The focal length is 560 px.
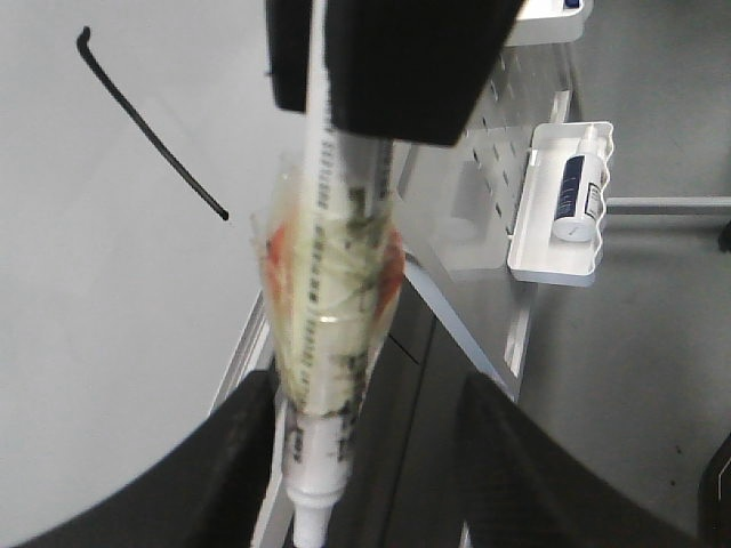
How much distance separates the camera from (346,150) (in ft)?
0.290

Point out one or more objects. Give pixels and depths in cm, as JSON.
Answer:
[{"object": "marker", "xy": [330, 343], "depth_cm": 10.2}, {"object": "white tray", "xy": [537, 256], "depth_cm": 57.9}, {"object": "small bottle", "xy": [575, 194], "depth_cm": 57.4}]

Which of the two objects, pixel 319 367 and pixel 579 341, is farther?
pixel 579 341

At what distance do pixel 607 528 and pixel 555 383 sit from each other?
3.169ft

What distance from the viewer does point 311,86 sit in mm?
89

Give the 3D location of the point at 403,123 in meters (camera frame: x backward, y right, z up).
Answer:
(-0.082, 0.005, 0.019)

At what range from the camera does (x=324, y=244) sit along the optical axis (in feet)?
0.313

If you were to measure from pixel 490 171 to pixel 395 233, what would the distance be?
443 mm

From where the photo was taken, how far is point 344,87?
7.9 cm

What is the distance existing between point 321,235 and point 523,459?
0.046 meters

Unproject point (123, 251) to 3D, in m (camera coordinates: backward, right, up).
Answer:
(-0.276, -0.118, 0.000)

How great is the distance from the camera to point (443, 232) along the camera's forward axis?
0.423 metres

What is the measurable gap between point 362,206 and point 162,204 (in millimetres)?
227

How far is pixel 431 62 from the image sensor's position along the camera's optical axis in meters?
0.077

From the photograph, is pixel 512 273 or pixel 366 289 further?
pixel 512 273

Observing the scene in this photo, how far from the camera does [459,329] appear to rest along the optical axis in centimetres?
46.1

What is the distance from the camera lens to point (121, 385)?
270mm

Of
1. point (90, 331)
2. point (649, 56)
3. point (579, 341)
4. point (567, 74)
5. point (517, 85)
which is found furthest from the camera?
point (649, 56)
